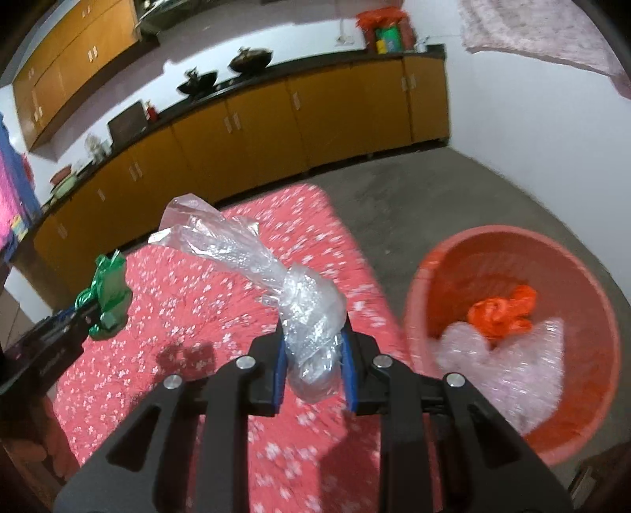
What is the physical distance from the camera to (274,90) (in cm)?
116.5

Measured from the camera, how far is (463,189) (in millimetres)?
1143

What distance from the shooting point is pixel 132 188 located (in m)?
1.29

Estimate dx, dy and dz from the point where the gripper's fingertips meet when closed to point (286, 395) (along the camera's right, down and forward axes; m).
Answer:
(-0.024, 0.072, 0.038)

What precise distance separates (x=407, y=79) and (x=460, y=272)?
1.58 meters

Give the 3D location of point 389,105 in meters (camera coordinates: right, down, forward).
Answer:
(0.494, -0.999, 1.325)

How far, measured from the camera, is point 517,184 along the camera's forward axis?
1037 millimetres

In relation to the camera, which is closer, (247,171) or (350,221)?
(350,221)

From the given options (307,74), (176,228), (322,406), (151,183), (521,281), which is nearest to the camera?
(176,228)

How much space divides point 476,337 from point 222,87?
67.17 inches

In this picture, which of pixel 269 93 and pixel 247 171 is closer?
pixel 269 93

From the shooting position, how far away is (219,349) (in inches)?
8.34

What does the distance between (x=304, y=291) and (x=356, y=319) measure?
11.6cm

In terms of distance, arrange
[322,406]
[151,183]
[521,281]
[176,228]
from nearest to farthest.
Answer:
[176,228] < [322,406] < [521,281] < [151,183]

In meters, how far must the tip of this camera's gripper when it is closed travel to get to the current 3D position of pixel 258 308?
0.13

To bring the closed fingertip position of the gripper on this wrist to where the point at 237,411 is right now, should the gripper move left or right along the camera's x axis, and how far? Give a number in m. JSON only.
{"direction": "left", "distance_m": 0.022}

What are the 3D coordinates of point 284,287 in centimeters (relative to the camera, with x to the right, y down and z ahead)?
(-1.3, 1.3, 10.5)

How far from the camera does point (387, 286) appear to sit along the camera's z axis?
849 millimetres

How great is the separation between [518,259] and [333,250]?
0.26 m

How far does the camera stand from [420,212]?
3.555 ft

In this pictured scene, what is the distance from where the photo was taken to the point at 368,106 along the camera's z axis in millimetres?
1317

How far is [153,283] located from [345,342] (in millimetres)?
354

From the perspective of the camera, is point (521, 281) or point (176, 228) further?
point (521, 281)

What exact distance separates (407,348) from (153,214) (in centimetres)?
184.7

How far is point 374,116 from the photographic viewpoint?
1.37 metres

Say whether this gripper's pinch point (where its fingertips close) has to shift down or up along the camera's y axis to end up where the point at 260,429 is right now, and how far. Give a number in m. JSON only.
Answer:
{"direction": "down", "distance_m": 0.095}

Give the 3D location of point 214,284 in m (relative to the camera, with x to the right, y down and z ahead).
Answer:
(-0.125, 0.034, 0.284)
